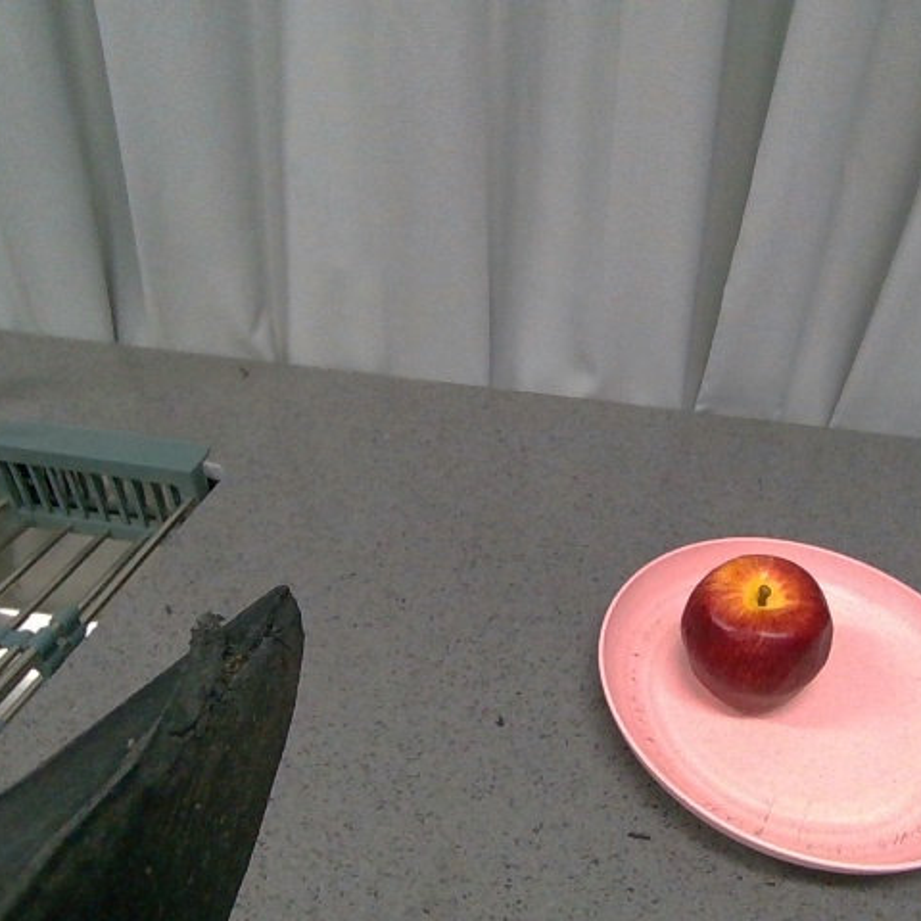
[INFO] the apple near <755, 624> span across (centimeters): 8.4
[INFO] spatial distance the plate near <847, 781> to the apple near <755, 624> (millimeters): 96
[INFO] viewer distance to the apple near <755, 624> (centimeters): 39.8
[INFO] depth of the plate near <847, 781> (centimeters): 39.7
